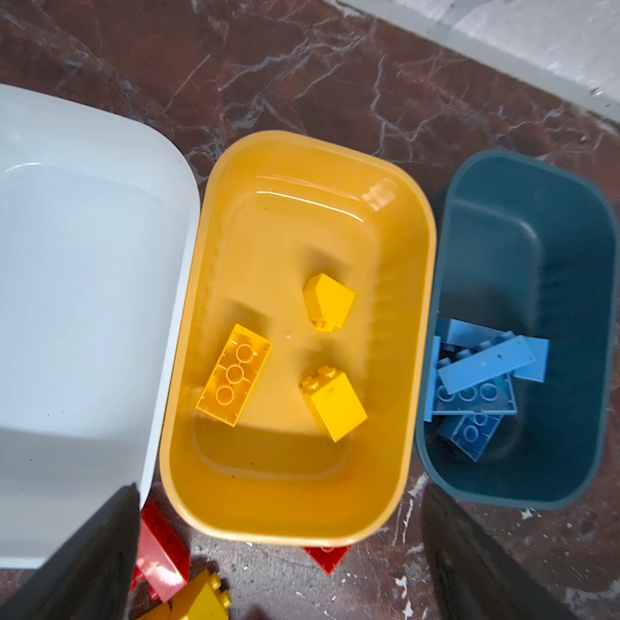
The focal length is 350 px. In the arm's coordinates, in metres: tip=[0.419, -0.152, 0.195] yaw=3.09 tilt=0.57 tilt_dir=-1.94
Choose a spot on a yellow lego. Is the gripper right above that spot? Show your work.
Yellow lego: pixel (327, 392)
Where the gripper would land: (230, 401)
Offset right in the picture ≈ 0.071 m
Offset up in the picture ≈ 0.005 m
Picture right, in the arm's axes = (cos(yaw), sin(yaw)) = (cos(3.09), sin(3.09)) = (-0.999, 0.052)
Picture up, in the arm's axes = (-sin(yaw), cos(yaw)) = (-0.052, -0.999)
Move = offset right · picture right + offset up · picture up = 0.071 · (-0.999, 0.052) + 0.005 · (-0.052, -0.999) = (-0.071, -0.001) m
Goal = tip + move = (0.419, -0.152) + (-0.071, -0.001) = (0.348, -0.153) m
Length of the move = √((-0.071)² + (-0.001)²) = 0.071 m
Lined up (within 0.02 m)? 0.071 ≥ 0.02, so no
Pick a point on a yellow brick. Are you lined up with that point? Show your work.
Yellow brick: pixel (327, 295)
Where the gripper would land: (230, 401)
Offset right in the picture ≈ 0.071 m
Offset up in the picture ≈ 0.073 m
Picture right, in the arm's axes = (cos(yaw), sin(yaw)) = (cos(3.09), sin(3.09)) = (-0.999, 0.052)
Picture up, in the arm's axes = (-sin(yaw), cos(yaw)) = (-0.052, -0.999)
Move = offset right · picture right + offset up · picture up = 0.071 · (-0.999, 0.052) + 0.073 · (-0.052, -0.999) = (-0.075, -0.069) m
Goal = tip + move = (0.419, -0.152) + (-0.075, -0.069) = (0.344, -0.221) m
Length of the move = √((-0.075)² + (-0.069)²) = 0.102 m
Lined up (within 0.02 m)? 0.102 ≥ 0.02, so no
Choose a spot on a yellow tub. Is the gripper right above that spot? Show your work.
Yellow tub: pixel (310, 207)
Where the gripper would land: (230, 401)
Offset right in the picture ≈ 0.067 m
Offset up in the picture ≈ 0.145 m
Picture right, in the arm's axes = (cos(yaw), sin(yaw)) = (cos(3.09), sin(3.09)) = (-0.999, 0.052)
Picture up, in the arm's axes = (-sin(yaw), cos(yaw)) = (-0.052, -0.999)
Move = offset right · picture right + offset up · picture up = 0.067 · (-0.999, 0.052) + 0.145 · (-0.052, -0.999) = (-0.074, -0.141) m
Goal = tip + move = (0.419, -0.152) + (-0.074, -0.141) = (0.345, -0.293) m
Length of the move = √((-0.074)² + (-0.141)²) = 0.159 m
Lined up (within 0.02 m)? 0.159 ≥ 0.02, so no
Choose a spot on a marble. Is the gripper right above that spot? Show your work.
Marble: pixel (217, 70)
Where the gripper would land: (230, 401)
Offset right in the picture ≈ -0.011 m
Offset up in the picture ≈ 0.251 m
Picture right, in the arm's axes = (cos(yaw), sin(yaw)) = (cos(3.09), sin(3.09)) = (-0.999, 0.052)
Picture up, in the arm's axes = (-sin(yaw), cos(yaw)) = (-0.052, -0.999)
Move = offset right · picture right + offset up · picture up = -0.011 · (-0.999, 0.052) + 0.251 · (-0.052, -0.999) = (-0.002, -0.251) m
Goal = tip + move = (0.419, -0.152) + (-0.002, -0.251) = (0.417, -0.403) m
Length of the move = √((-0.002)² + (-0.251)²) = 0.251 m
Lined up (within 0.02 m)? 0.251 ≥ 0.02, so no
